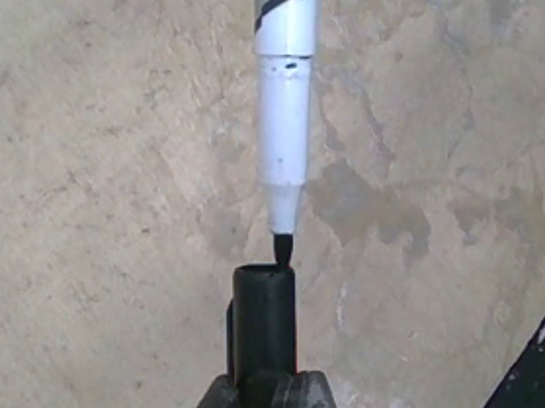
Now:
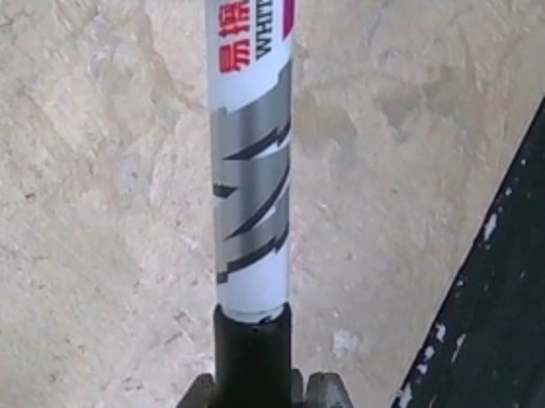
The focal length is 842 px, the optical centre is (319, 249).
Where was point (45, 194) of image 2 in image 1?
[158, 231]
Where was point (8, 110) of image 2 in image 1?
[140, 160]
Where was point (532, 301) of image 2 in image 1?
out of view
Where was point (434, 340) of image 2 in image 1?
out of view
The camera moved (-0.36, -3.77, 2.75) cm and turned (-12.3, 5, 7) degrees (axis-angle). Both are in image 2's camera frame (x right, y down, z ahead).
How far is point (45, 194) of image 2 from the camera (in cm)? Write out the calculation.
In image 1: (158, 231)
Lens distortion: small
Corrected for the turn = (158, 231) rotated by (12.3, -5, -7) degrees = (63, 70)
Disparity in y = 70 - 194 = -124 px
Pixels from centre = 70 - 249 = -179 px
Depth = (focal length · move down - pixels from centre · move ahead) / disparity = (842 · (-3.77) - (-179) · 2.75) / (-124) = (-3174.34 - (-492.25)) / (-124) = -2682.09 / (-124) = 21.6 cm
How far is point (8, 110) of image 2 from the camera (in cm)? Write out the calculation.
In image 1: (140, 160)
Lens distortion: small
Corrected for the turn = (140, 160) rotated by (12.3, -5, -7) degrees = (30, -5)
Disparity in y = -5 - 110 = -115 px
Pixels from centre = -5 - 249 = -254 px
Depth = (focal length · move down - pixels from centre · move ahead) / disparity = (842 · (-3.77) - (-254) · 2.75) / (-115) = (-3174.34 - (-698.5)) / (-115) = -2475.84 / (-115) = 21.5 cm
